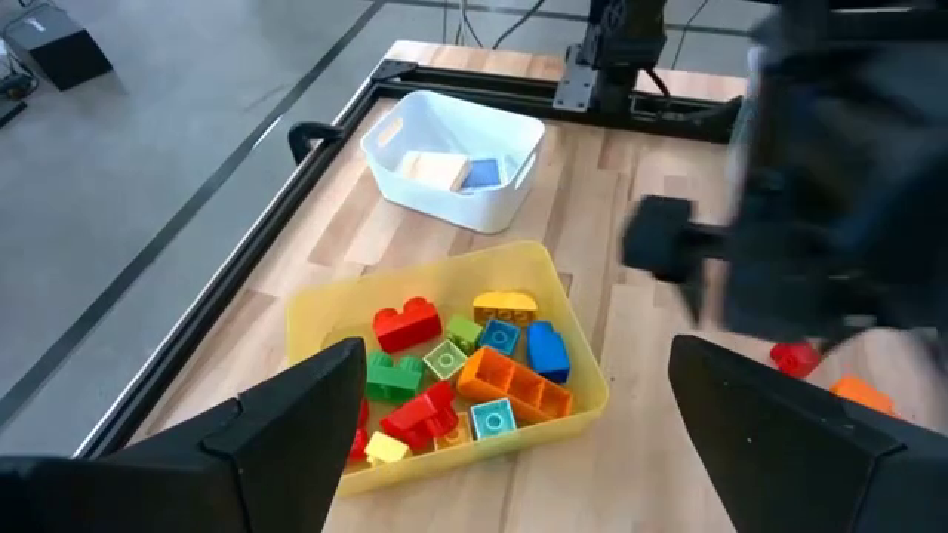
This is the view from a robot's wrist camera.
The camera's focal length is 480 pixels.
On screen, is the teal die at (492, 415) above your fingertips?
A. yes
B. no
B
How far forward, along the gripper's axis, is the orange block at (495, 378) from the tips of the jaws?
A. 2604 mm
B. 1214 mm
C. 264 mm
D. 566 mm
C
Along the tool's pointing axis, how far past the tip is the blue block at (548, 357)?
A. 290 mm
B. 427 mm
A
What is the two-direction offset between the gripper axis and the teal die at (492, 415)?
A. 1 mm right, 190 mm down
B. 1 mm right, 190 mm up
A
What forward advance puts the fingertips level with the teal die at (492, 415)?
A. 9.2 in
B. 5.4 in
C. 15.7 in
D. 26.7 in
A
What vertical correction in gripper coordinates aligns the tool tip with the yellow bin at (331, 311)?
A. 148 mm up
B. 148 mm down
B
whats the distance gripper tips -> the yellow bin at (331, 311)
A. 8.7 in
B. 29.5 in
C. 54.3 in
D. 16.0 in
D
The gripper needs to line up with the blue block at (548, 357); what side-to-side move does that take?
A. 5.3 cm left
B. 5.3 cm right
B
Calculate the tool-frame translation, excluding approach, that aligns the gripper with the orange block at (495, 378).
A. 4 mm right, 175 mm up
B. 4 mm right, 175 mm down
B
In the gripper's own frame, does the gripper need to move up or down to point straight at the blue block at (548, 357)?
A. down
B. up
A
